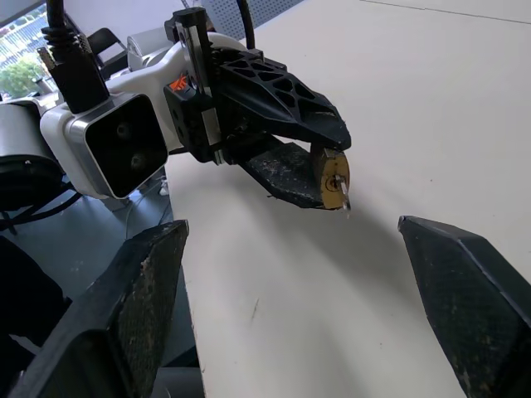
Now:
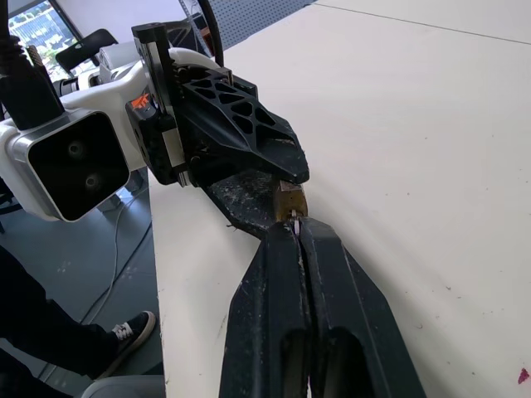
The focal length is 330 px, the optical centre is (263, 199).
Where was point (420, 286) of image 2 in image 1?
hidden
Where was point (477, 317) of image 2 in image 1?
hidden
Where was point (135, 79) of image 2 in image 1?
[171, 63]
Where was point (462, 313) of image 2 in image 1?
hidden
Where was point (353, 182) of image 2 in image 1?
[376, 161]
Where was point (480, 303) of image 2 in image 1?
hidden
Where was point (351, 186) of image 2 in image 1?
[375, 166]
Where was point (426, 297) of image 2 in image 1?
hidden
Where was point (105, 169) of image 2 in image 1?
[150, 150]
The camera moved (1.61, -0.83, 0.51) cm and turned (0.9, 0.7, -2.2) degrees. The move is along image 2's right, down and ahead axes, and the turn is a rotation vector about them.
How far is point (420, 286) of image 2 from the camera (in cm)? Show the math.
In image 1: hidden, so can't triangulate
Depth ≈ 16.9 cm
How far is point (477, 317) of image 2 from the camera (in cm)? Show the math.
In image 1: hidden, so can't triangulate
Depth ≈ 15.0 cm
